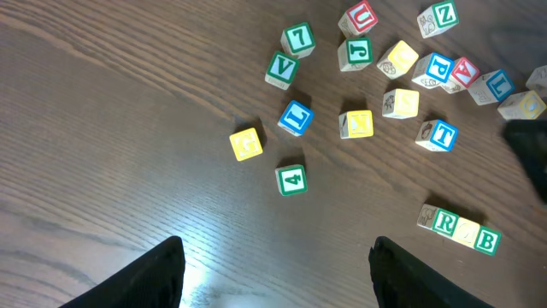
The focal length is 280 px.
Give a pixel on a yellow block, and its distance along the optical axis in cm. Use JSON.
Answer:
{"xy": [246, 143], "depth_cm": 31.1}

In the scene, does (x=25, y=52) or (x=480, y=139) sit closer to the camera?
(x=25, y=52)

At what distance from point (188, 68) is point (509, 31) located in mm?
434

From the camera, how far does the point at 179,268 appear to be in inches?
3.65

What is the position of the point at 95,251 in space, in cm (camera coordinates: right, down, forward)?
(-21.2, 11.5, 32.3)

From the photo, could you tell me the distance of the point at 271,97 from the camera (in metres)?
0.344

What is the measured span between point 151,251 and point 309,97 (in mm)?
298

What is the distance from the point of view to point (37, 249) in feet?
1.039

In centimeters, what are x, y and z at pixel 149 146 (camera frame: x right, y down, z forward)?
(-15.1, -0.9, 32.9)

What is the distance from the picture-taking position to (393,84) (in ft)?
1.182

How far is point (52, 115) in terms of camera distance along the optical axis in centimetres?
31.8

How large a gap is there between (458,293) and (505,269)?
440 mm

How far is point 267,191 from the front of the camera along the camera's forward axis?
344 millimetres

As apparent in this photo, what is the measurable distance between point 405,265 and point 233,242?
0.959 ft

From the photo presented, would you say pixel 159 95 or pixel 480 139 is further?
pixel 480 139

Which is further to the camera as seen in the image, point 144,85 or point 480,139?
point 480,139

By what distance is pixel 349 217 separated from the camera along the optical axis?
1.164 feet

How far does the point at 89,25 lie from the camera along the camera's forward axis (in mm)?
322
